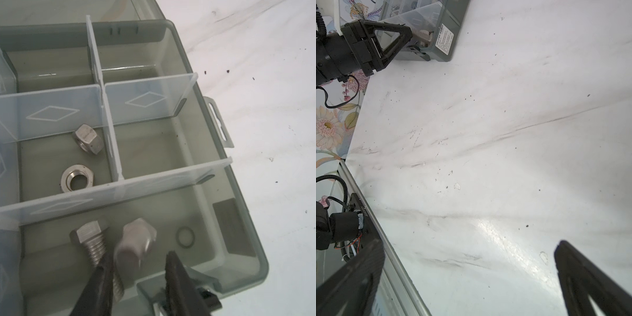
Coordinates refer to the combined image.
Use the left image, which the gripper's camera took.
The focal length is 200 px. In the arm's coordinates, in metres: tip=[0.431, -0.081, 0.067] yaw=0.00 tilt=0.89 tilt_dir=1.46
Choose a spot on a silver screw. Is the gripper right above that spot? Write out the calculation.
Silver screw: pixel (135, 242)
Spot straight below the gripper: (133, 262)
Offset right in the image: about 0.002 m
Offset up in the image: about 0.010 m
Image right, in the arm's axes = (cos(yaw), sin(yaw)) = (cos(0.00), sin(0.00)) = (1.000, 0.000)
Image up, in the arm's axes = (-sin(yaw), cos(yaw)) = (0.000, 1.000)
Move = offset right * image right + offset up * image up = 0.002 * (1.000, 0.000) + 0.010 * (0.000, 1.000) = (0.002, 0.010) m
Target = tip + move = (0.431, -0.081) + (0.002, 0.010) = (0.433, -0.071) m
Length of the move = sqrt(0.002^2 + 0.010^2) = 0.010 m
Lined up (within 0.02 m)? 0.010 < 0.02, so yes
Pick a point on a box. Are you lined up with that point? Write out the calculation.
Box: pixel (241, 230)
Spot straight below the gripper: (133, 262)
Offset right in the image: about 0.071 m
Offset up in the image: about 0.016 m
Image right, in the arm's axes = (cos(yaw), sin(yaw)) = (cos(0.00), sin(0.00)) = (1.000, 0.000)
Image up, in the arm's axes = (-sin(yaw), cos(yaw)) = (0.000, 1.000)
Move = offset right * image right + offset up * image up = 0.071 * (1.000, 0.000) + 0.016 * (0.000, 1.000) = (0.071, 0.016) m
Target = tip + move = (0.431, -0.081) + (0.071, 0.016) = (0.502, -0.065) m
Length of the move = sqrt(0.071^2 + 0.016^2) = 0.073 m
Lined up (within 0.02 m)? 0.073 >= 0.02, so no
